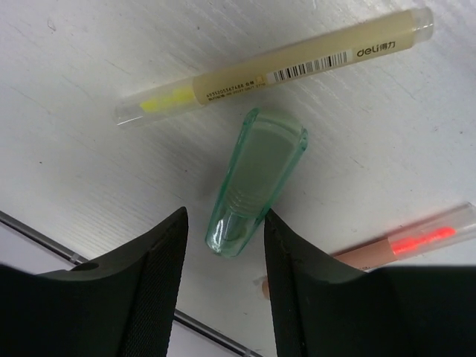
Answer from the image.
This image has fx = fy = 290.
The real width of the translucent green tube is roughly 0.025 metres.
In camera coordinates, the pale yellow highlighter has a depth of 0.103 metres.
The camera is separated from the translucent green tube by 0.127 metres.
